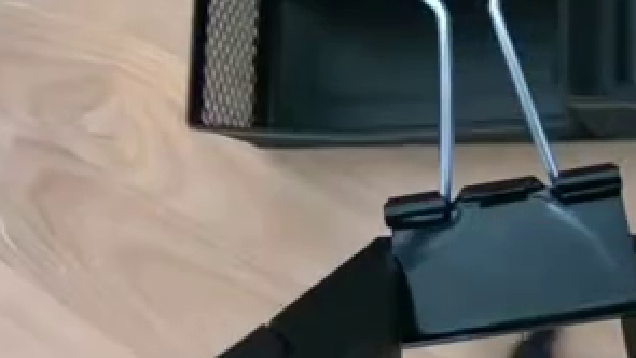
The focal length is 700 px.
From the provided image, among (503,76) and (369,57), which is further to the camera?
(369,57)

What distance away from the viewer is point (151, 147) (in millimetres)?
244

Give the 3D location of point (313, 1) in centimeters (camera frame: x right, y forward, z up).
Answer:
(-0.1, 21.9, 5.6)

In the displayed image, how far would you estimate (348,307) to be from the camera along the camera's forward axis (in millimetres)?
80

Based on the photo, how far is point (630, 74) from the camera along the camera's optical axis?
171 millimetres

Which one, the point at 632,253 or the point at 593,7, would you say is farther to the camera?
the point at 593,7

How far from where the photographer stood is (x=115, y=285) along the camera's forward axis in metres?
0.25

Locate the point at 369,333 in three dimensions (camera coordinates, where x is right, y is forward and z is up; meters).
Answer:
(0.006, 0.078, -0.017)

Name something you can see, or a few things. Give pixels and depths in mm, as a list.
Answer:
- black binder clip (514, 255): 91 mm

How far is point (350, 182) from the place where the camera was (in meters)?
0.21

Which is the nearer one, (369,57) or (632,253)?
(632,253)

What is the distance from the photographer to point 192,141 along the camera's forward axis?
23.7 cm

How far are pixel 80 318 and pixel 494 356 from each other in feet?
0.47

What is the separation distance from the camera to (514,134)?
0.18 meters

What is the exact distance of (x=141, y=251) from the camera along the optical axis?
0.24 meters

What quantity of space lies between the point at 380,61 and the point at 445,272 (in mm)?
123

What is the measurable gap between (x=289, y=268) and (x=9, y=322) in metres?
0.11

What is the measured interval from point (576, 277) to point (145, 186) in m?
0.18
